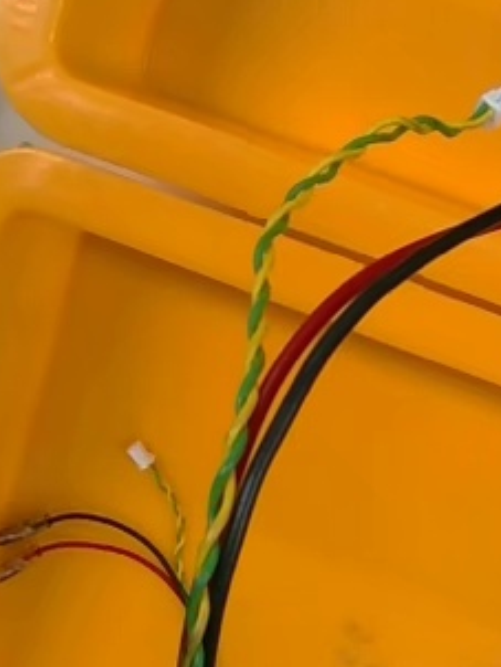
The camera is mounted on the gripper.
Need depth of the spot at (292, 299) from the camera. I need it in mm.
~206 millimetres

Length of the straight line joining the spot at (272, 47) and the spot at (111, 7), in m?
~0.051 metres

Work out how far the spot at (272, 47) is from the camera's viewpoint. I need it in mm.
~260 millimetres

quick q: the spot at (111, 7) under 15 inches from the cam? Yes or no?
yes

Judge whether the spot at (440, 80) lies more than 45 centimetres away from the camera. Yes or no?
no

